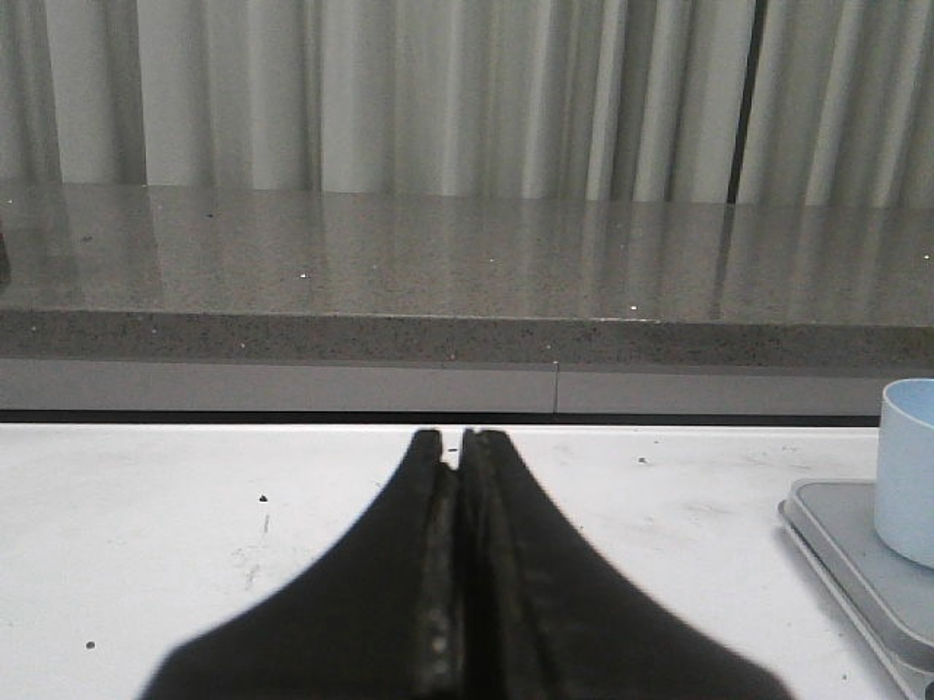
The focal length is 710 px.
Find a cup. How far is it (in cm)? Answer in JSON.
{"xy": [902, 516], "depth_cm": 38.0}
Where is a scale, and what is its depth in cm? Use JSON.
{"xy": [880, 586], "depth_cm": 36.6}
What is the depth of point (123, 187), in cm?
113.1
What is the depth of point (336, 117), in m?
1.144
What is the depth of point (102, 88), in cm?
109.8
